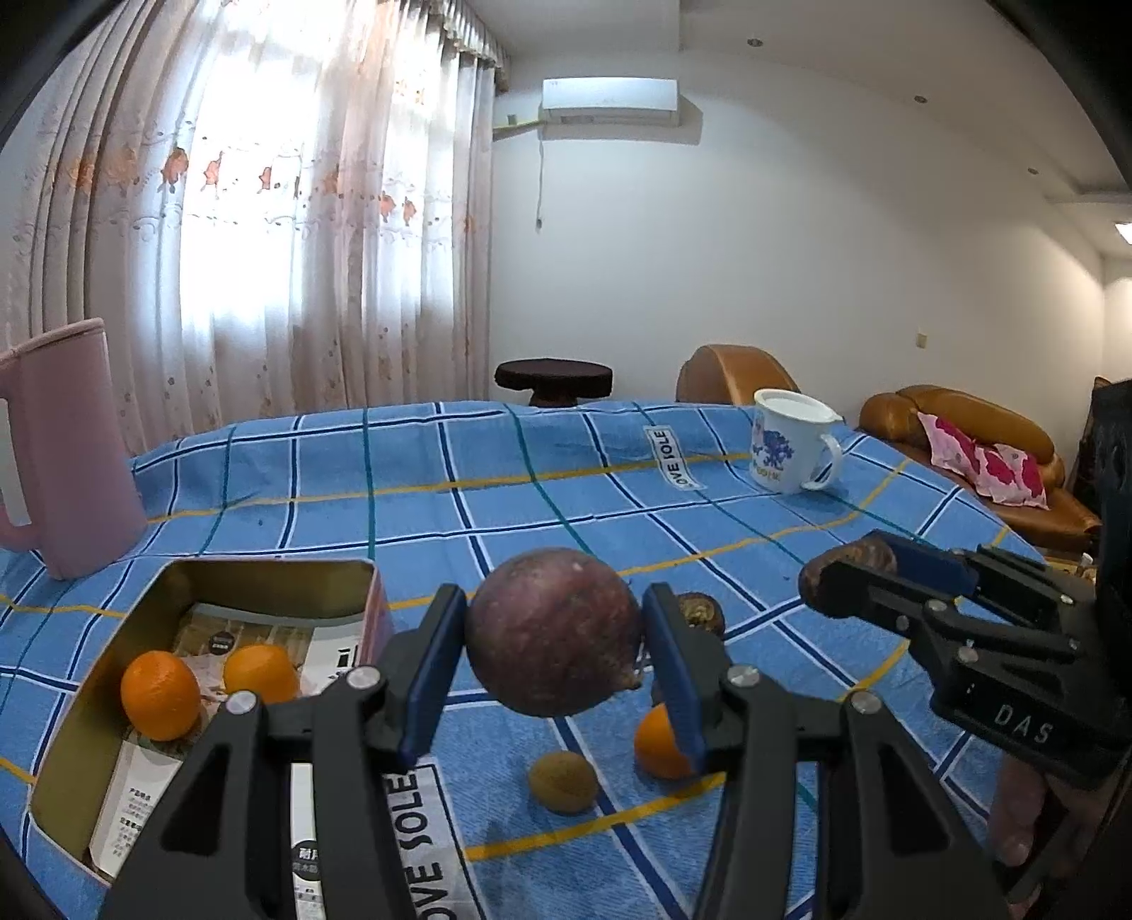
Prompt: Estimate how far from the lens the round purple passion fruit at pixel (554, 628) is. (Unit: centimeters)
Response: Somewhere near 9.7 cm.

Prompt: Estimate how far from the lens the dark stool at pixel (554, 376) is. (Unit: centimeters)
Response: Somewhere near 205.1 cm.

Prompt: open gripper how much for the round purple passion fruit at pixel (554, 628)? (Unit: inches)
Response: Close to 1.8 in.

